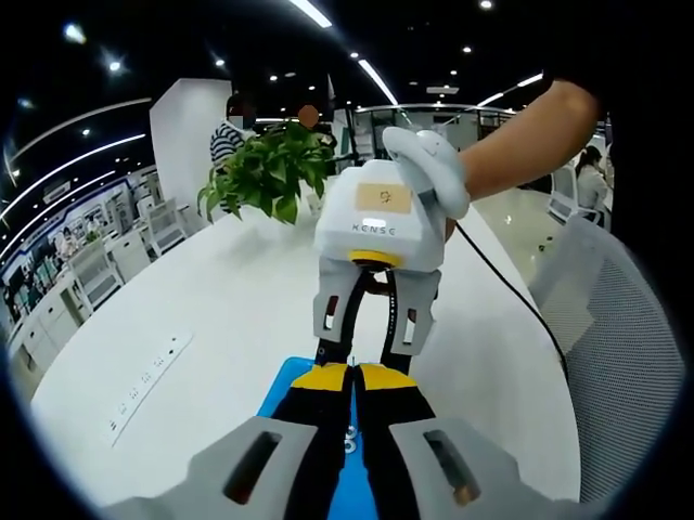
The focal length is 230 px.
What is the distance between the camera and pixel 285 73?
293.9cm

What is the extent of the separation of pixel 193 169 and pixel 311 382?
318.9 cm

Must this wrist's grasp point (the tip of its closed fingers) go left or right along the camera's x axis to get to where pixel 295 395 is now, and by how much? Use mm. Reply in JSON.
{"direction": "left", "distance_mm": 24}

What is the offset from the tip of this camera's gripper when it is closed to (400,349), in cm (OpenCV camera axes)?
(3.1, 0.4, 3.5)

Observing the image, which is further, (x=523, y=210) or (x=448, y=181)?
(x=523, y=210)

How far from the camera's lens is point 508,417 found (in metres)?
0.154

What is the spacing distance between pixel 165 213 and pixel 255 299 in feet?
8.226

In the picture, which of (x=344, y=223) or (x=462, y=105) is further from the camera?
(x=462, y=105)

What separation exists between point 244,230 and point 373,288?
77.5 cm

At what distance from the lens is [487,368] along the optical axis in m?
0.217

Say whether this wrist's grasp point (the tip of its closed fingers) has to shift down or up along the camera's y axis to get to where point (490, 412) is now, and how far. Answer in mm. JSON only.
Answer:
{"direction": "down", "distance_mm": 101}

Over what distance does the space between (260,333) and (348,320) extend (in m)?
0.223

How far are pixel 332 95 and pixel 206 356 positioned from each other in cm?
191.8

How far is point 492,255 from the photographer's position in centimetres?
43.1

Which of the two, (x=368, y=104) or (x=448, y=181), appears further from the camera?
(x=368, y=104)

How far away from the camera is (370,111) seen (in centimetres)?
514.9

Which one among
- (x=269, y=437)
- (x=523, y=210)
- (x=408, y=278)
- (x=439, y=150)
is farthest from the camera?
(x=523, y=210)

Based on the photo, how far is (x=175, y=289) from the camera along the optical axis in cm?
47.0

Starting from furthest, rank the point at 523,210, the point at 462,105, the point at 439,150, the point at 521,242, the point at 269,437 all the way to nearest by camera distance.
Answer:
the point at 462,105 > the point at 523,210 > the point at 521,242 > the point at 439,150 > the point at 269,437

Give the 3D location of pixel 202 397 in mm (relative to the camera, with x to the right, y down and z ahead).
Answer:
(-199, 181, 216)

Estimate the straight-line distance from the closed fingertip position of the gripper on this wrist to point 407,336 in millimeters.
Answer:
51

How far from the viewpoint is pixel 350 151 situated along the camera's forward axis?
1799mm

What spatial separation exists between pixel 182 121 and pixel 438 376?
3.446 meters

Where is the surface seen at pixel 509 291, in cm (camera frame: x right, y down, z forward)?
(27.1, 5.4, 32.5)

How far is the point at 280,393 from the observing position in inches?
7.43

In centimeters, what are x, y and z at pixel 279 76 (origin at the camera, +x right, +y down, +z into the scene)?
(-131.7, -335.5, 299.9)

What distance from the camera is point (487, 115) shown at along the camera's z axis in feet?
13.923
